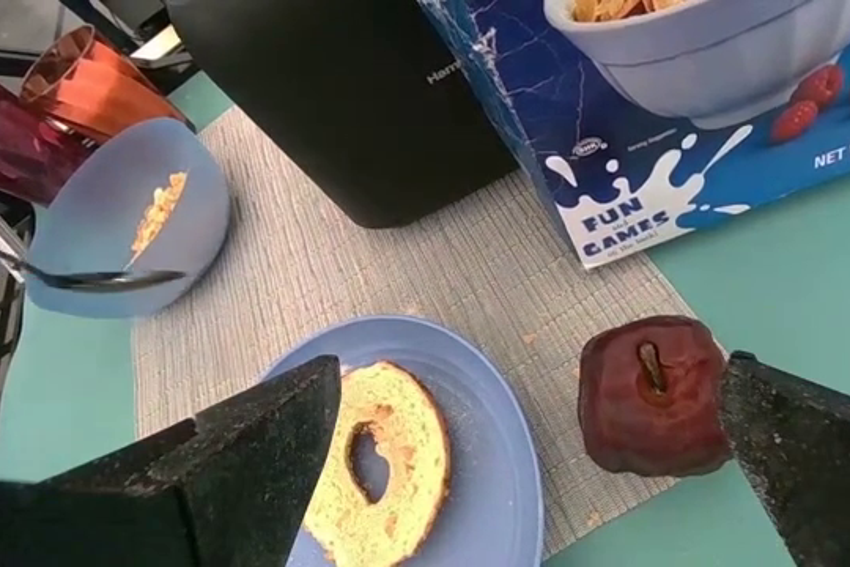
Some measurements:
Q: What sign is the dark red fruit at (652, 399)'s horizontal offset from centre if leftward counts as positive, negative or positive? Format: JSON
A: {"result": "negative"}
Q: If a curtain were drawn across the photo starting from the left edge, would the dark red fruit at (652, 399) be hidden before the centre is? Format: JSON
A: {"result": "no"}
